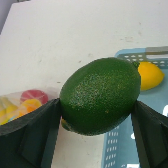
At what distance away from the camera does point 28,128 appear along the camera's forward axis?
8.2 centimetres

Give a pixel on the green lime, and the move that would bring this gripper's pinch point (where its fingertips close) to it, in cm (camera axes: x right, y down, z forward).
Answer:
[100, 95], offset (0.1, -0.9, -3.2)

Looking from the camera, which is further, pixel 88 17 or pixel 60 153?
pixel 88 17

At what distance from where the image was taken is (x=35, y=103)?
0.381 metres

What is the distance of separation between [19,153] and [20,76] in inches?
21.37

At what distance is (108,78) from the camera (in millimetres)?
121

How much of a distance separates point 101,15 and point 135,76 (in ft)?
1.363

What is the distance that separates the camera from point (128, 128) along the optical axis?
13.66 inches

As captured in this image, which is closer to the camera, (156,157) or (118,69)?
(156,157)

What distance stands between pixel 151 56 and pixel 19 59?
1.598 ft

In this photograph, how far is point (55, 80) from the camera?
493 millimetres

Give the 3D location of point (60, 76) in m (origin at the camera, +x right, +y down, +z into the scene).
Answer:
(-0.074, -0.025, 0.491)

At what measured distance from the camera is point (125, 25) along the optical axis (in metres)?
0.434

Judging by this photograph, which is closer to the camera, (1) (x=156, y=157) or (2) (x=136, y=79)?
(1) (x=156, y=157)

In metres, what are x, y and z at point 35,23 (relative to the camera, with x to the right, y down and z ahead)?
(-0.194, -0.244, 0.628)

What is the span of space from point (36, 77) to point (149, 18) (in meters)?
0.400

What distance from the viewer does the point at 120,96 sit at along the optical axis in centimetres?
11.9

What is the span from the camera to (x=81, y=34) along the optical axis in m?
0.500
